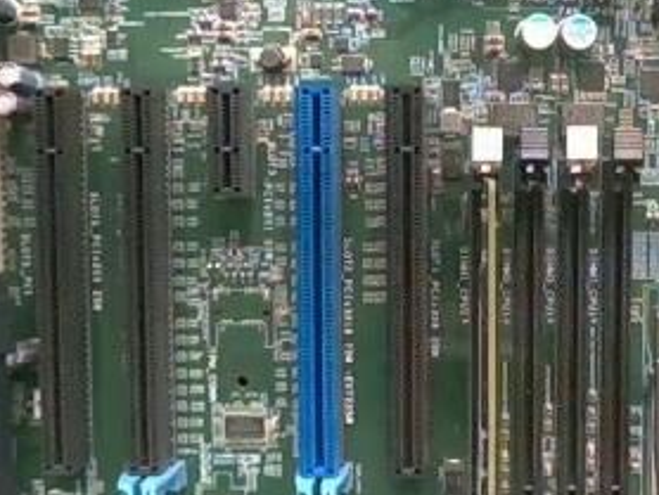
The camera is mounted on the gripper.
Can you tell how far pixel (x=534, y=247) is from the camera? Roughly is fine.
around 213 millimetres
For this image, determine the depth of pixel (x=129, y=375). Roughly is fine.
around 229 millimetres
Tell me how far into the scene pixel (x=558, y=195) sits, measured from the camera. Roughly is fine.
around 211 millimetres
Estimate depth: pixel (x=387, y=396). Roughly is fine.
around 222 millimetres
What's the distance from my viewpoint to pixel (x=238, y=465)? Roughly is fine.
around 229 millimetres
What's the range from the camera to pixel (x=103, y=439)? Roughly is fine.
around 233 millimetres
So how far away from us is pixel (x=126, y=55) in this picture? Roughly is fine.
around 225 millimetres
